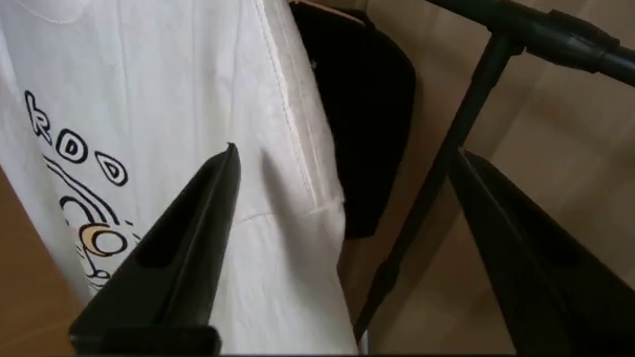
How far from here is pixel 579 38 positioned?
9.91 inches

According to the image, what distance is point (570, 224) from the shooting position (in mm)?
578

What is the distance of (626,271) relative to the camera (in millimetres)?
523

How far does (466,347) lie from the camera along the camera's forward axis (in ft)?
2.838

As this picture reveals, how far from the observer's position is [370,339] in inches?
48.16

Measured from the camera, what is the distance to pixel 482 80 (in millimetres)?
326

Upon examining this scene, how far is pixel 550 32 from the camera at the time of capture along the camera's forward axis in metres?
0.265

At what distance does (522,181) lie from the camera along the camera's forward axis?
2.033 feet

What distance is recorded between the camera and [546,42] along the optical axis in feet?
0.876
